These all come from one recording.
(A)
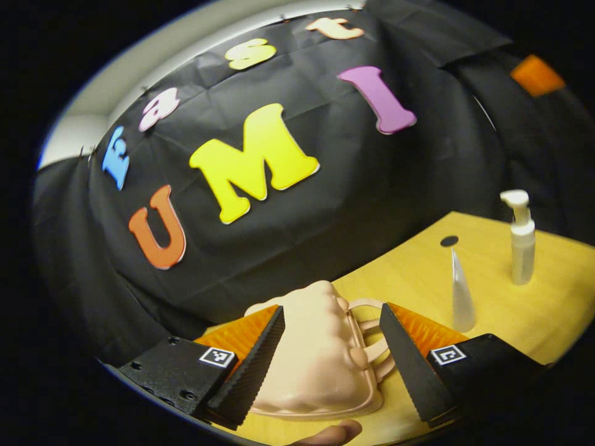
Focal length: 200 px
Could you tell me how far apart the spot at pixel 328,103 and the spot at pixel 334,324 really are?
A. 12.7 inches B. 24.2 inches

B

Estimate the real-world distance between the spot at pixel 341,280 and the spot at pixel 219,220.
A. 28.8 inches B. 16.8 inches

B

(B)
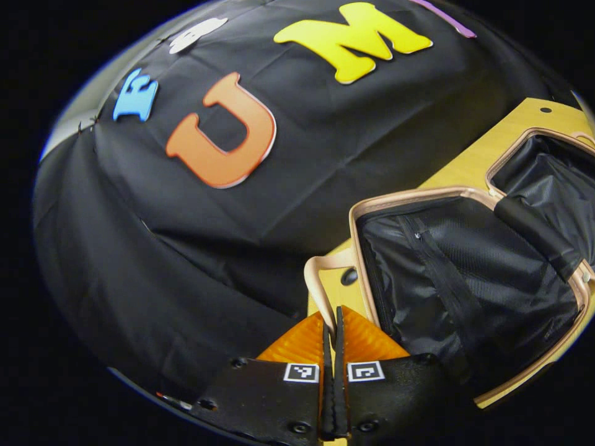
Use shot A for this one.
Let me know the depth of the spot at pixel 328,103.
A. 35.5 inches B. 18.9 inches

B

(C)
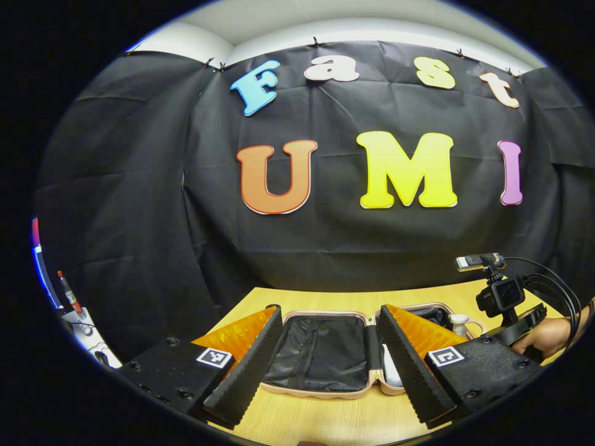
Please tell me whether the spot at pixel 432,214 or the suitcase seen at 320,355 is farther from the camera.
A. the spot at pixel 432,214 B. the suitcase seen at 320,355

A

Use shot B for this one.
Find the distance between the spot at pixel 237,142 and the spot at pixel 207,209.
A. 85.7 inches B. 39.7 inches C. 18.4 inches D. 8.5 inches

D

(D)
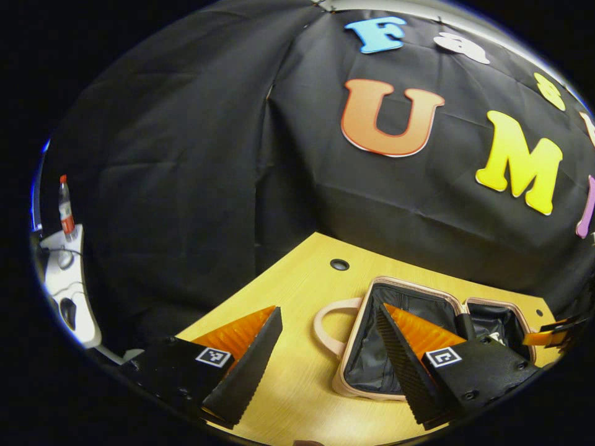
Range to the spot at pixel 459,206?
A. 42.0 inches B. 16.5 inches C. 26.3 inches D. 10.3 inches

B

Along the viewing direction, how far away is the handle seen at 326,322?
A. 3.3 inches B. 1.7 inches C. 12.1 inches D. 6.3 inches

C

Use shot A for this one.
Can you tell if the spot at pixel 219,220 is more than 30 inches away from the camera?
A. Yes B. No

B

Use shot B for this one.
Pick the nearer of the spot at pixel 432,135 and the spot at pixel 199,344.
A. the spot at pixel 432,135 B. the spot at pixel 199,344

A

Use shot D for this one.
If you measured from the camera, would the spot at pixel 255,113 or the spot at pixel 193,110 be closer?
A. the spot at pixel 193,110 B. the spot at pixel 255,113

A

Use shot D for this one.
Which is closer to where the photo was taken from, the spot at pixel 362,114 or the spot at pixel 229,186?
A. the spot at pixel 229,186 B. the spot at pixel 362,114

B

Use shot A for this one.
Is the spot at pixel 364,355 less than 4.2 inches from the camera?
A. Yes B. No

B

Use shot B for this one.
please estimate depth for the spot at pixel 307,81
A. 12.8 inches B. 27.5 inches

A

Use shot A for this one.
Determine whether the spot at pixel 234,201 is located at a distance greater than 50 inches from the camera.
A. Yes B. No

B

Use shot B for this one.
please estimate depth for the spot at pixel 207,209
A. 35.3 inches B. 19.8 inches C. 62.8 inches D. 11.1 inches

B

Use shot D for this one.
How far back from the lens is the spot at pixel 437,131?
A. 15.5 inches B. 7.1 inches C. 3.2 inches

A

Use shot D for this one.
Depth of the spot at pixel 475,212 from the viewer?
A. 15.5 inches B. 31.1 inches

A

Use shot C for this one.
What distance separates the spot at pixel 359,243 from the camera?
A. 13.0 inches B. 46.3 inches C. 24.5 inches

C

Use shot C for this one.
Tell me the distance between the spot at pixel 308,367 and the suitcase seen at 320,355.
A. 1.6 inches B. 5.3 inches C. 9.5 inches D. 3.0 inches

A

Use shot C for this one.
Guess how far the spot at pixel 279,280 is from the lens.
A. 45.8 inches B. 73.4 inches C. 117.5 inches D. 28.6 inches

D

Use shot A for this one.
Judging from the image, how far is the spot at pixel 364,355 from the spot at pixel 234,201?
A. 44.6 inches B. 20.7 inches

B

